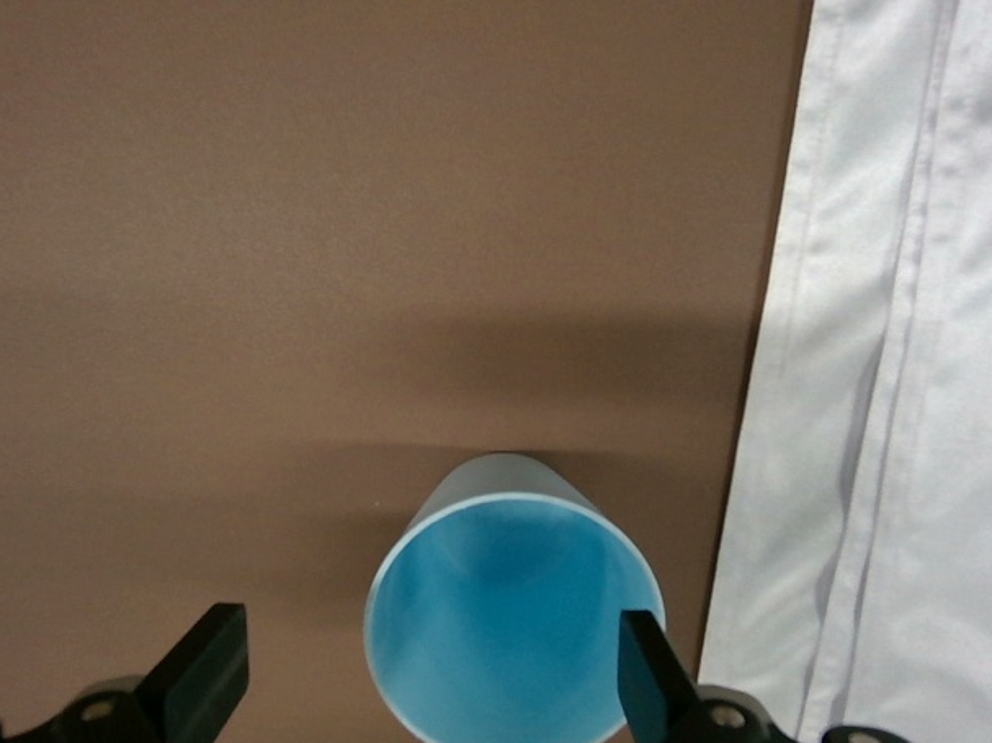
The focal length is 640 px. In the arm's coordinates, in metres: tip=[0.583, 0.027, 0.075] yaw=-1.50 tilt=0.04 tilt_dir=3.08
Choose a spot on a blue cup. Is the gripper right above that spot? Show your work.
Blue cup: pixel (513, 629)
Spot straight below the gripper: (448, 535)
Error right in the picture: about 0.023 m
Error up in the picture: about -0.027 m
Picture right, in the arm's axes = (cos(yaw), sin(yaw)) = (cos(-1.50), sin(-1.50)) = (0.071, -0.997)
Picture up, in the arm's axes = (-sin(yaw), cos(yaw)) = (0.997, 0.071)
Move = error right * picture right + error up * picture up = 0.023 * (0.071, -0.997) + (-0.027) * (0.997, 0.071) = (-0.025, -0.025) m
Target = tip + move = (0.583, 0.027) + (-0.025, -0.025) = (0.558, 0.002) m
Length of the move = sqrt((-0.025)^2 + (-0.025)^2) = 0.035 m
Lined up (within 0.02 m)? 0.035 >= 0.02, so no
